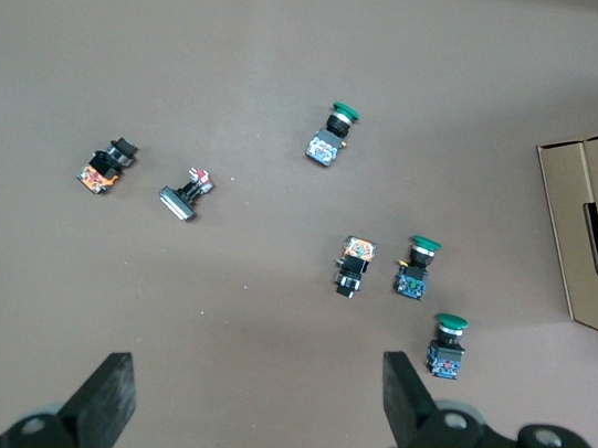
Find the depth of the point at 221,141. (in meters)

approx. 0.561 meters

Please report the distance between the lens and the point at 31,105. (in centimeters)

approx. 55.0 centimeters

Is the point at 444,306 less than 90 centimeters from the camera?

yes

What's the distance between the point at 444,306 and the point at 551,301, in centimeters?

approx. 14.5 centimeters

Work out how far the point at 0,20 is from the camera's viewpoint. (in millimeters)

approx. 543 millimeters

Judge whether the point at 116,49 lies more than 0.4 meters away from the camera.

yes

